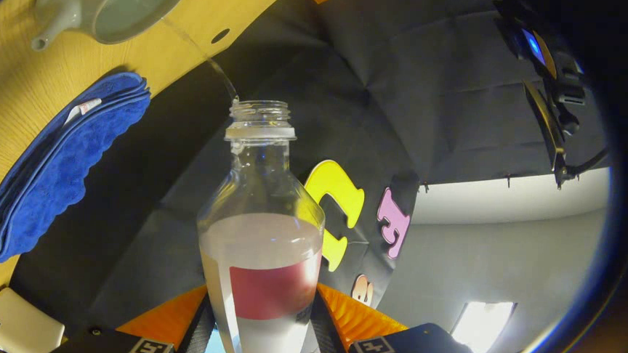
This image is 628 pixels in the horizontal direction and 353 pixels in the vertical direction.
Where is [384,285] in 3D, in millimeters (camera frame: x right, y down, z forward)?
(417, 652, 1106)

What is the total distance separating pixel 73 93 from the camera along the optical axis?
0.124 meters

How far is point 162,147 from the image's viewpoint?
413 mm

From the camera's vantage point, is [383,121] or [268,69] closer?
[268,69]

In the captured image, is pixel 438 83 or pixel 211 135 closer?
pixel 211 135

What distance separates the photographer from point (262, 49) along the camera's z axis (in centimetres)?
52.9

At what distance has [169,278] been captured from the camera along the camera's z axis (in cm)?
37.2

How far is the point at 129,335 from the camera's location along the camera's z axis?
0.153 ft

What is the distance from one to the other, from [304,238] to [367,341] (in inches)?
2.22

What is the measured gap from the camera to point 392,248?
1.113m

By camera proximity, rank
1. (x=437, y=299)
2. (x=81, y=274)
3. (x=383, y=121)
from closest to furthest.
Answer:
(x=81, y=274) < (x=383, y=121) < (x=437, y=299)

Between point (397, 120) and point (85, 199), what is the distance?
3.413 ft

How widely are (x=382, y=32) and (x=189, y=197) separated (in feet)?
2.925

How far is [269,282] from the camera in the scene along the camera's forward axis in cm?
8.4

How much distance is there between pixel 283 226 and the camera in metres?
0.089

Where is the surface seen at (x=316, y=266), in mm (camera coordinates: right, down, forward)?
(3, 47, 103)

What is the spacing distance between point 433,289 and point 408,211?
184.9 cm
